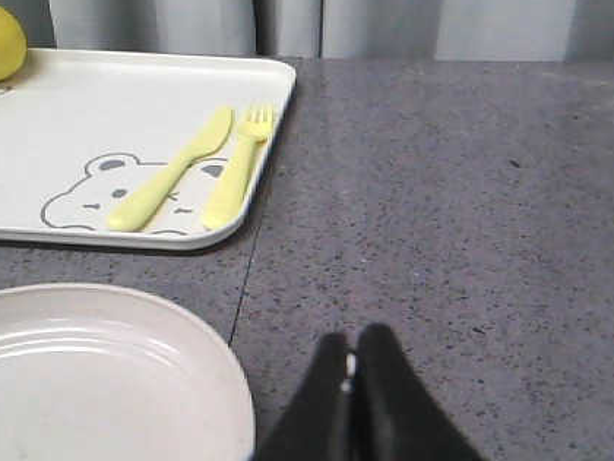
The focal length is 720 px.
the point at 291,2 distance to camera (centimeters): 64.5
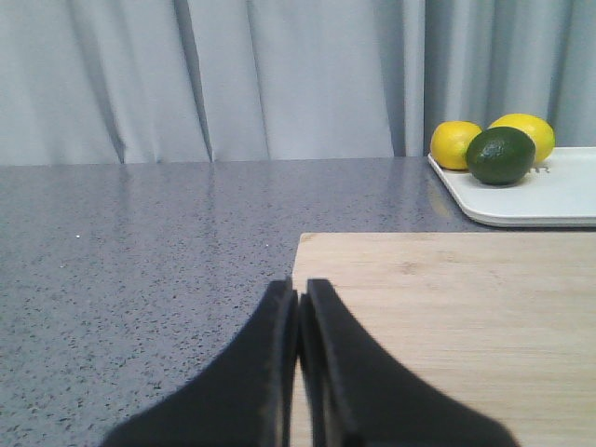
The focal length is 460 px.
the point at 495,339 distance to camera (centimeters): 24.2
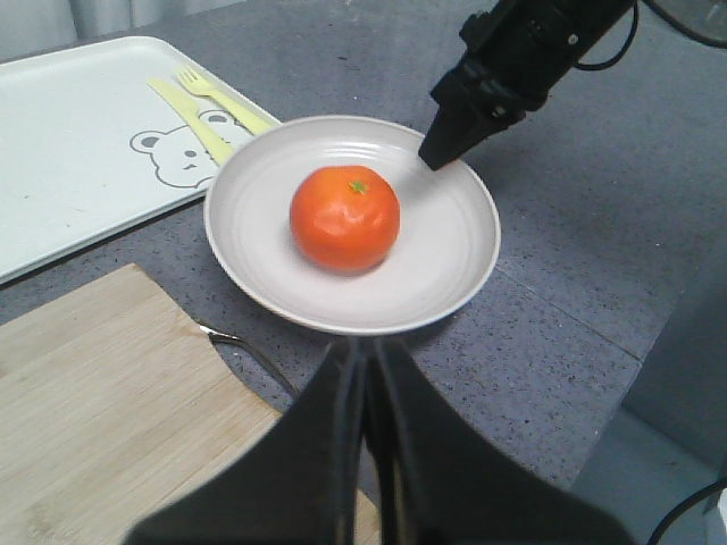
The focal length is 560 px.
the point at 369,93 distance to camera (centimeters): 62.4
